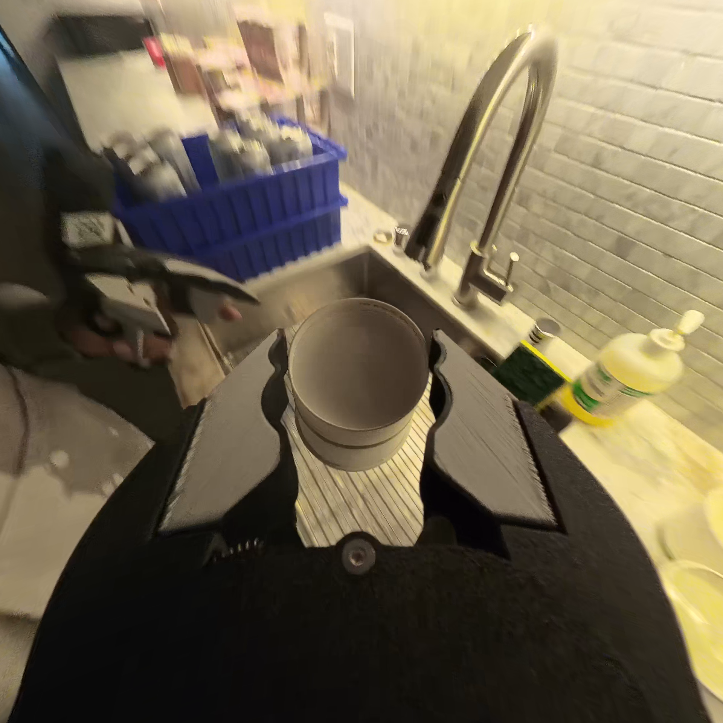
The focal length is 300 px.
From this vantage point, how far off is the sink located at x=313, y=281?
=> Around 73.4 centimeters.
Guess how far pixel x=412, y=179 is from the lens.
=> The depth is 69.0 centimeters.
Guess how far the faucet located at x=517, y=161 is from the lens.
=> 40.9 centimeters from the camera.
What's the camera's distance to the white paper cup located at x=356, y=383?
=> Approximately 13.9 centimeters.
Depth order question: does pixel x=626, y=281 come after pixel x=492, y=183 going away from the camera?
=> no
